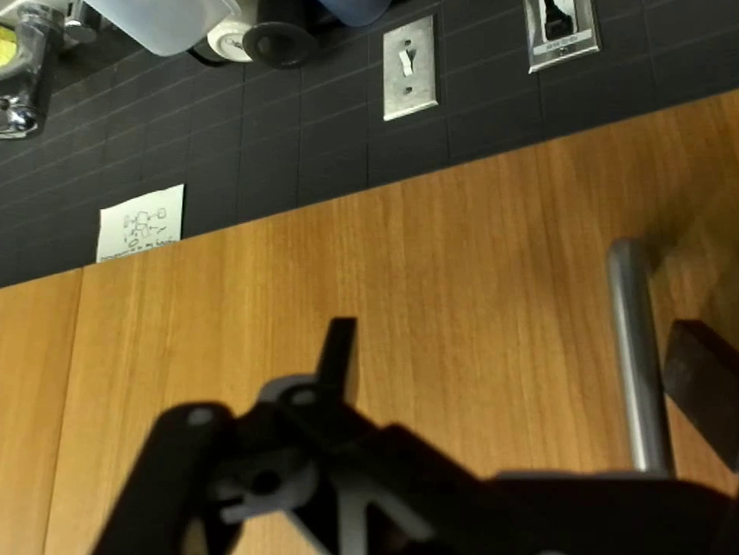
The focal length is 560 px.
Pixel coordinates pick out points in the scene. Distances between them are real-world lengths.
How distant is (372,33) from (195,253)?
0.492 m

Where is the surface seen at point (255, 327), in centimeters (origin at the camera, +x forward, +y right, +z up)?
(24.9, -4.9, -2.2)

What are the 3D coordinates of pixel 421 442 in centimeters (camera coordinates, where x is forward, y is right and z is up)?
(9.2, 0.9, -2.7)

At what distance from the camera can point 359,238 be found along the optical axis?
0.750 ft

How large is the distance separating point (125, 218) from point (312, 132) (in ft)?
1.109

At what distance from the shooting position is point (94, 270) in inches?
12.83

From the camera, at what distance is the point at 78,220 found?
0.921 m

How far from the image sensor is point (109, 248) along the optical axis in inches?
33.47

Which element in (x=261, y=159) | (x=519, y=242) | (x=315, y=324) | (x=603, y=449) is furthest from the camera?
(x=261, y=159)

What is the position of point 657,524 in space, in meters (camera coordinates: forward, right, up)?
(0.081, 0.043, -0.037)

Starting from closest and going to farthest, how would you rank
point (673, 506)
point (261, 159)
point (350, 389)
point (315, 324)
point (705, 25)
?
point (673, 506) → point (350, 389) → point (315, 324) → point (705, 25) → point (261, 159)

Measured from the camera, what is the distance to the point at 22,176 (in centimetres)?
105.4

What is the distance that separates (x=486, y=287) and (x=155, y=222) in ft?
2.312

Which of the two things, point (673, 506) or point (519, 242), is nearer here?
point (673, 506)

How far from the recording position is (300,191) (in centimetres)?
67.5

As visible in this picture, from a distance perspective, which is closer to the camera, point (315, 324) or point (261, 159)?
point (315, 324)

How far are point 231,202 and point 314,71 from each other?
7.71 inches

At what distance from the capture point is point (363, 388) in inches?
8.35

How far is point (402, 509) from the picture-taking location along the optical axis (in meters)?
0.080

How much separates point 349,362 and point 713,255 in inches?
4.34

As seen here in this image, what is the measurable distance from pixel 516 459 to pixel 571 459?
0.017 m

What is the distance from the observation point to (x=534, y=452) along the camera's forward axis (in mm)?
173

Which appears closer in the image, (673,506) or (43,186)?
(673,506)
